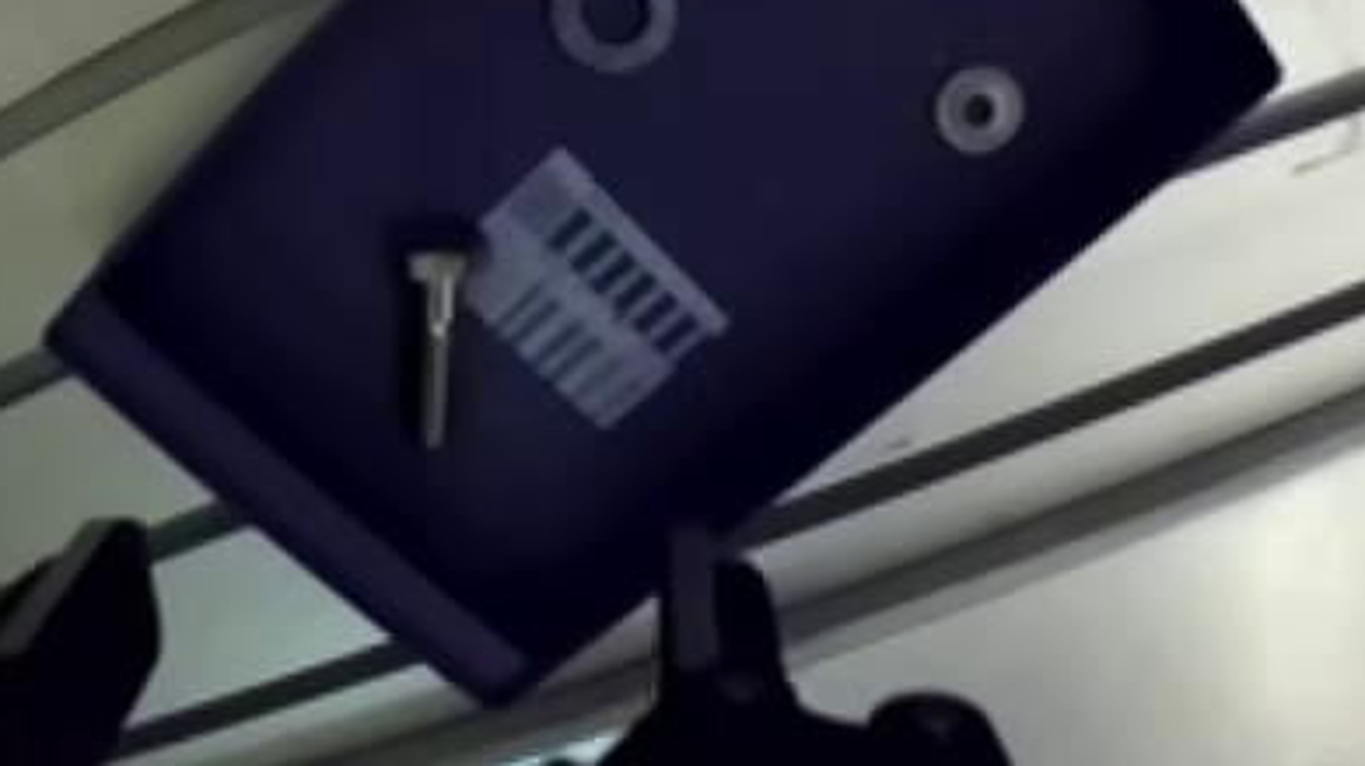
how wide the white label is? [mm] -> Approximately 35 millimetres.
Quick question, how long is the white label? [mm] -> Approximately 49 millimetres.
From this vantage point, how far off is the white label? [mm] -> Approximately 268 millimetres.
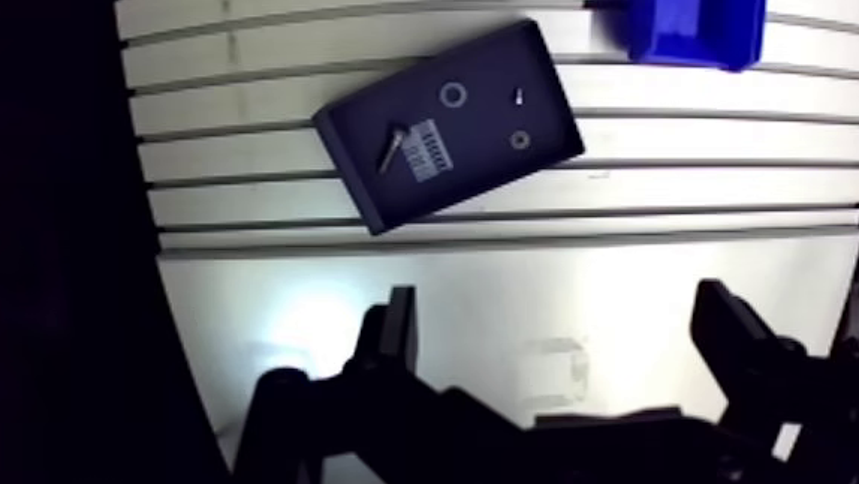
how wide the barcode label is? [mm] -> Approximately 37 millimetres.
From this vantage point, how far off is the dark navy tray at column 475, row 102? [mm] -> Approximately 500 millimetres.
